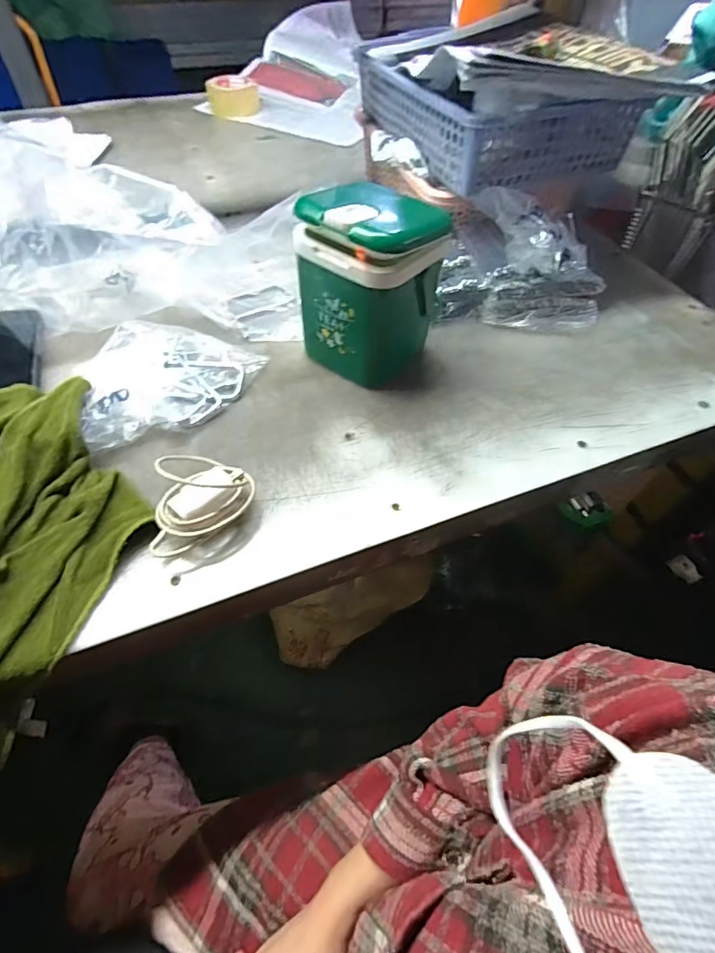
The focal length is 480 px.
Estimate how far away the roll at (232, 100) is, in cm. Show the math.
Endpoints: (207, 97), (259, 97)
Physical size: about 11.3 cm
Apparent size = 259 - 207 = 52 px
Depth = focal length * physical size / apparent size = 480 * 11.3 / 52 = 104.3 cm
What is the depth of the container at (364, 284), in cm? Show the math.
Endpoints: (373, 182), (373, 389)
Physical size: about 20.8 cm
Apparent size = 389 - 182 = 207 px
Depth = focal length * physical size / apparent size = 480 * 20.8 / 207 = 48.2 cm
